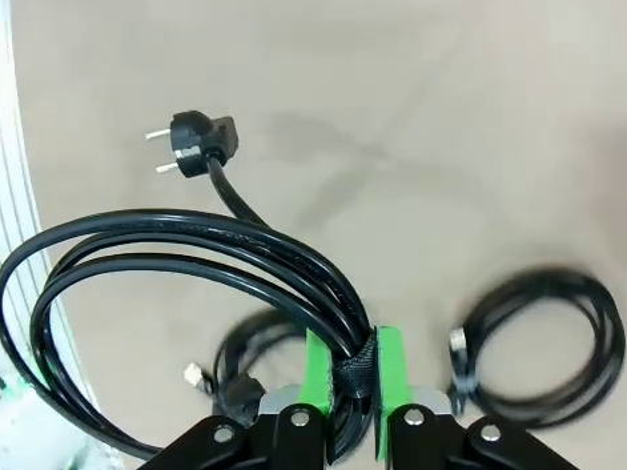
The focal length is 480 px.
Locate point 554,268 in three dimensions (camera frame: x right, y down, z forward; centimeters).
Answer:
(18.5, 2.5, 33.5)

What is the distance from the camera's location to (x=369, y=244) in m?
0.348

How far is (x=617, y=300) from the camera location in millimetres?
337

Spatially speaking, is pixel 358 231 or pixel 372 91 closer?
pixel 372 91

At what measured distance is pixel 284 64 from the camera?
0.312m

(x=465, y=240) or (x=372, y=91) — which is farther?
(x=465, y=240)

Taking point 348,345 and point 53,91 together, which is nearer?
point 348,345

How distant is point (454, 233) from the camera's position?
33.7 centimetres

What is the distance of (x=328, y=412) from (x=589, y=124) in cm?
29.4

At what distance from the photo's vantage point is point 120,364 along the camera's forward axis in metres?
0.416

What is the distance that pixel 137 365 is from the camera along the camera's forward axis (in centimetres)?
41.3

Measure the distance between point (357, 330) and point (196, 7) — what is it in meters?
0.267

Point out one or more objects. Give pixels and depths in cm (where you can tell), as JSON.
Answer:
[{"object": "plug", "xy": [203, 135]}, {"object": "coil", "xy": [322, 294], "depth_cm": 14.0}]

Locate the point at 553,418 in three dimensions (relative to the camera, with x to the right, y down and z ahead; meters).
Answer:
(0.214, 0.165, 0.370)

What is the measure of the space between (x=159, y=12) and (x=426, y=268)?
273mm

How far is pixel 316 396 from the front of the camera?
117mm

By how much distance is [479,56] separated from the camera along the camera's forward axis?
29.3 cm

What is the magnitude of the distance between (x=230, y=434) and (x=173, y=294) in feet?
0.980
